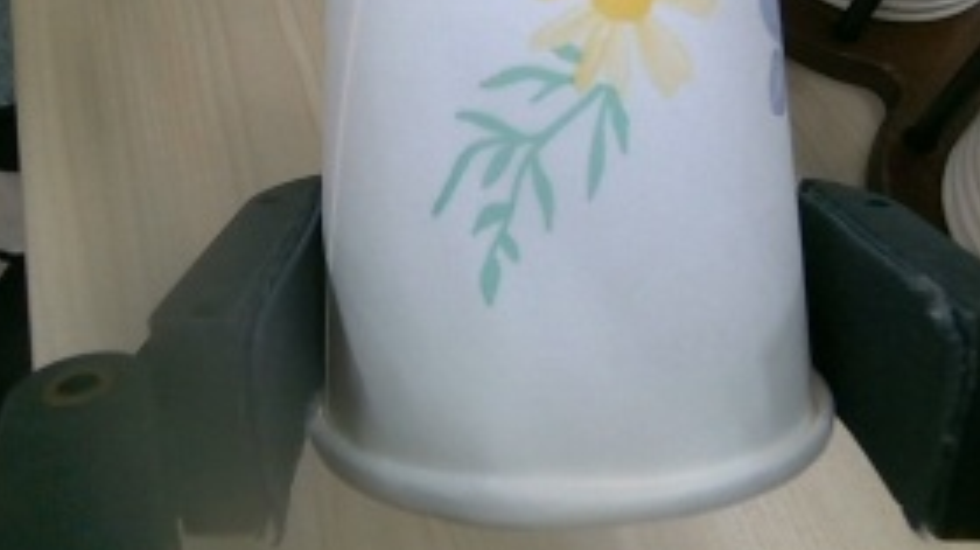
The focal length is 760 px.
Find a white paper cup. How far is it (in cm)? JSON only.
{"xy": [572, 383], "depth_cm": 5.9}
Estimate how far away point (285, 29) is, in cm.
23.3
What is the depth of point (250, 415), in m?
0.06
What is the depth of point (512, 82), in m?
0.06
